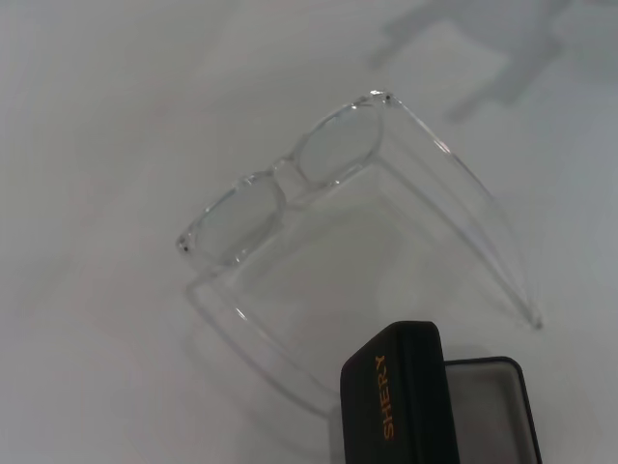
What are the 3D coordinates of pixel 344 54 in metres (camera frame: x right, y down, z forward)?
(0.030, -0.129, 0.422)

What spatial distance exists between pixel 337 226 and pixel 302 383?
3.78 inches

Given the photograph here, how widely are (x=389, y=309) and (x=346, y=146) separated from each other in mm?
118

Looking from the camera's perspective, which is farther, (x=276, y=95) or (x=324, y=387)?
(x=276, y=95)

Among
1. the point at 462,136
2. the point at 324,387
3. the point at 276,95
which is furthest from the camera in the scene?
the point at 276,95

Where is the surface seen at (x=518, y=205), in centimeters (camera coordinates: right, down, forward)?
(12.1, -1.7, 33.2)

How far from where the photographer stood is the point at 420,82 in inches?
15.45

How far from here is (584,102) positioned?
13.91 inches

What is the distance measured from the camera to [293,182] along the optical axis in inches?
14.95

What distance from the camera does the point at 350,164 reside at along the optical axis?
37.5 cm

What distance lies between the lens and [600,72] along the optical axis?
1.186 feet

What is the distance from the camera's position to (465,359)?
0.298m

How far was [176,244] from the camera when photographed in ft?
1.246

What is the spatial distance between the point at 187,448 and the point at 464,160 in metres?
0.227

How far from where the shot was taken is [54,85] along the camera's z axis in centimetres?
48.7

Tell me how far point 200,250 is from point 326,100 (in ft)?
0.445

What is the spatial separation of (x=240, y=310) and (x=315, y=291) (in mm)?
46

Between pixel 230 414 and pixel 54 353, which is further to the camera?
pixel 54 353

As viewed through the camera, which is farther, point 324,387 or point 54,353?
point 54,353

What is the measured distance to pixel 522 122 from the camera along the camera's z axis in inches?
14.08

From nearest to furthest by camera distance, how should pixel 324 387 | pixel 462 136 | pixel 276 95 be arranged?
pixel 324 387, pixel 462 136, pixel 276 95

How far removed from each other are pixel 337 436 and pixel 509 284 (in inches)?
4.70

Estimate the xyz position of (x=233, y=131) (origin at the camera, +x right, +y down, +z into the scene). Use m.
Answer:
(-0.049, -0.072, 0.414)
